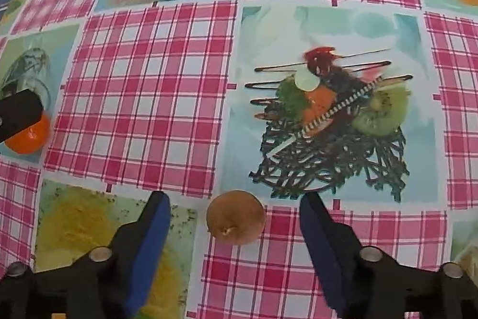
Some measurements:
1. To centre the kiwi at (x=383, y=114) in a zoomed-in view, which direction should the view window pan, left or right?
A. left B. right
B
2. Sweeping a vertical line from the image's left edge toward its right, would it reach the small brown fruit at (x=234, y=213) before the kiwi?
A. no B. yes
B
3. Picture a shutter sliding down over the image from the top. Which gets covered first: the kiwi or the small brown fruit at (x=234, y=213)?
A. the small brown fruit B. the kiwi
B
